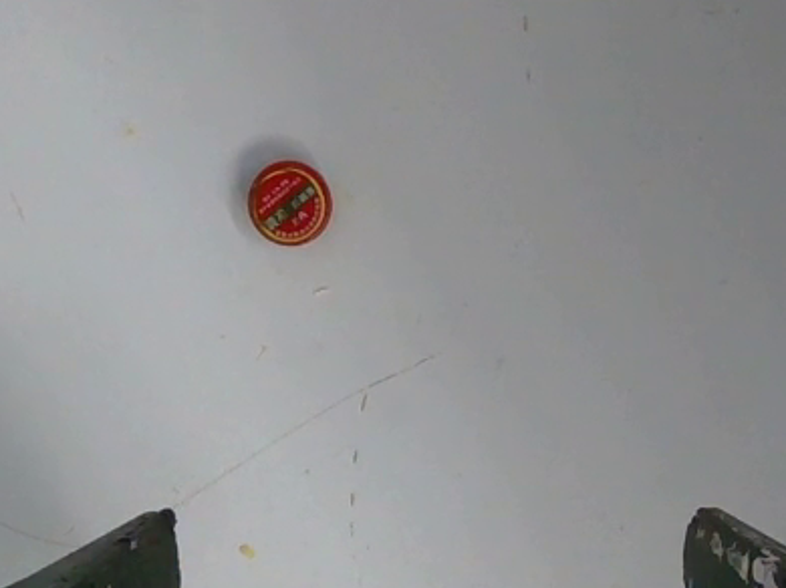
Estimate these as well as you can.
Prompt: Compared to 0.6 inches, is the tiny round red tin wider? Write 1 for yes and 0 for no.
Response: 1

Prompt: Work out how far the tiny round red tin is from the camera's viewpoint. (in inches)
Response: 10.6

